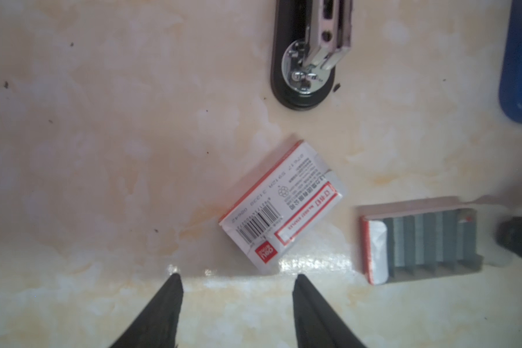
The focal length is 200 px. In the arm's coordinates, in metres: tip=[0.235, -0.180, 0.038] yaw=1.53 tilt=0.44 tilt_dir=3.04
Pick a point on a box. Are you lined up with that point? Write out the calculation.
Box: pixel (296, 193)
Spot straight below the gripper: (233, 256)
Offset right in the picture ≈ 0.036 m
Offset up in the picture ≈ 0.040 m
Picture right, in the arm's axes = (cos(yaw), sin(yaw)) = (cos(1.53), sin(1.53)) = (0.041, 0.999)
Picture up, in the arm's axes = (-sin(yaw), cos(yaw)) = (-0.999, 0.041)
Move = offset right × picture right + offset up × picture up = 0.036 × (0.041, 0.999) + 0.040 × (-0.999, 0.041) = (-0.038, 0.038) m
New position = tip + move = (0.235, -0.180) + (-0.038, 0.038) = (0.197, -0.142) m
Length of the move = √((-0.038)² + 0.038²) = 0.054 m
Lined up (within 0.02 m)? 0.054 ≥ 0.02, so no
